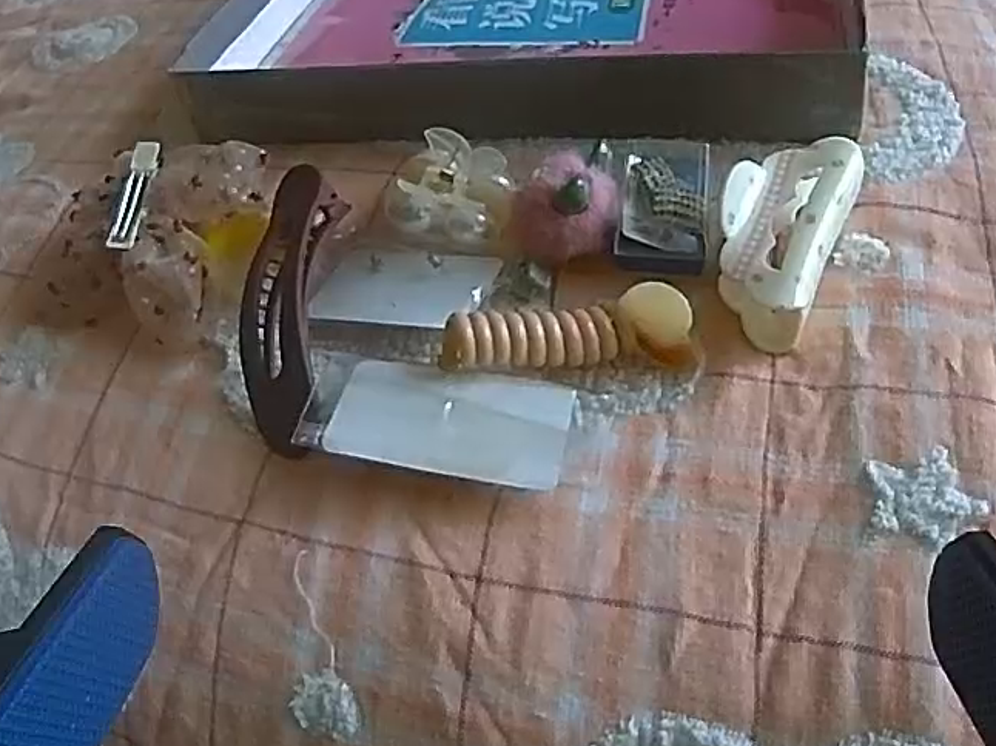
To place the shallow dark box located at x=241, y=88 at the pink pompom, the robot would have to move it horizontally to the right in the image.
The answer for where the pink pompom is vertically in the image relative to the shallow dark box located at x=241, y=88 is down.
